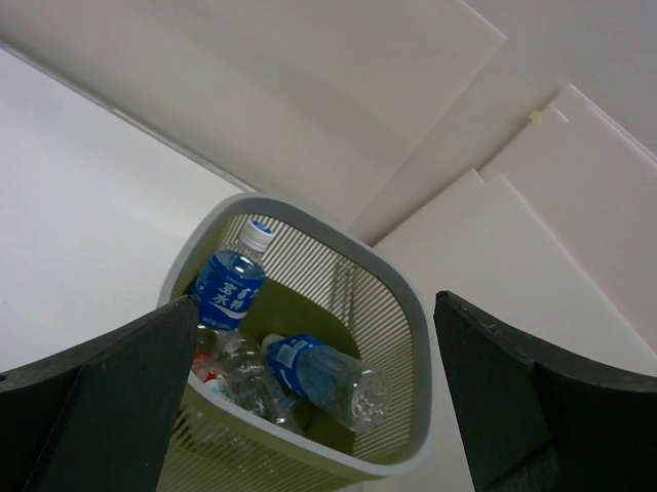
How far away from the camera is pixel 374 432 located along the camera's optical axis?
1.288 ft

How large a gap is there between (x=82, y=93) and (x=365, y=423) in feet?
2.739

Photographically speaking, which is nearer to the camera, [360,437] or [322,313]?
[360,437]

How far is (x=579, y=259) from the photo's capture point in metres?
0.588

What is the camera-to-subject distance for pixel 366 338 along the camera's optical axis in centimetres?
48.4

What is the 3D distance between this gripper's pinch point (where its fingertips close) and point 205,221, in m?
0.226

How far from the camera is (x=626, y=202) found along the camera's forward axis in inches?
23.15

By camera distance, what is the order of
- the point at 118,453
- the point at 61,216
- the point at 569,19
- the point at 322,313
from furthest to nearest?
the point at 569,19 > the point at 61,216 > the point at 322,313 > the point at 118,453

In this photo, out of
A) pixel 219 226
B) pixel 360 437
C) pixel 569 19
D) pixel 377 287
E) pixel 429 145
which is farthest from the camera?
pixel 429 145

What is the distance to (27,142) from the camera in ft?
2.164

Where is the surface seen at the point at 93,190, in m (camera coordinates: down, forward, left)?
(-0.098, 0.673, 0.396)

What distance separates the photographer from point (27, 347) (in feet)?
1.572

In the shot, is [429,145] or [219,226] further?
[429,145]

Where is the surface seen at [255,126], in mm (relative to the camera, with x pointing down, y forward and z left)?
(-260, 861, 160)

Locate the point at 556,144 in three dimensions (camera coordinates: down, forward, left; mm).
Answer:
(-186, 713, -402)

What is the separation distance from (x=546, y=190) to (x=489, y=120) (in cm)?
19.7

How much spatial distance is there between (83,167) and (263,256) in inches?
17.40

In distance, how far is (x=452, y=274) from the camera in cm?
71.7

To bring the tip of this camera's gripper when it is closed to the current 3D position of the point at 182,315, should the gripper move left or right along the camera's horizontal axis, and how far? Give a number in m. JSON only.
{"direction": "left", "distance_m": 0.043}

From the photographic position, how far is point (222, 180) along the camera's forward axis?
2.890ft

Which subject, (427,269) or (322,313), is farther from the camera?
(427,269)

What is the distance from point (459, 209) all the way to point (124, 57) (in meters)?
0.733

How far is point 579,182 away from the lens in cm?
65.3

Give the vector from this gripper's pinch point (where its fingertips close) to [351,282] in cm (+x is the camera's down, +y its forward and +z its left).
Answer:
(2.0, 32.6, -3.0)

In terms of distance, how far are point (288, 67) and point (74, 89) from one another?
435 millimetres

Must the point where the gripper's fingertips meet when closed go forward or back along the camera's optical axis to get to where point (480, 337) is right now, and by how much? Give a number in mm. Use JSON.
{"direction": "back", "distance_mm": 47}

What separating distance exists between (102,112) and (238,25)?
32.6cm
